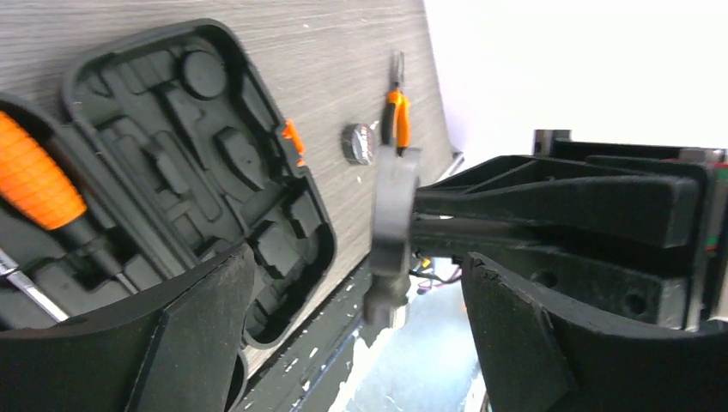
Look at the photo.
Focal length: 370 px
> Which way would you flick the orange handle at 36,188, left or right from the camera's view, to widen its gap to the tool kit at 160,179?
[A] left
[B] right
A
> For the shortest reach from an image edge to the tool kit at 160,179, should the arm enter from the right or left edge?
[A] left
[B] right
A
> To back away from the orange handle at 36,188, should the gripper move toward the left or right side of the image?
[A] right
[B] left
A
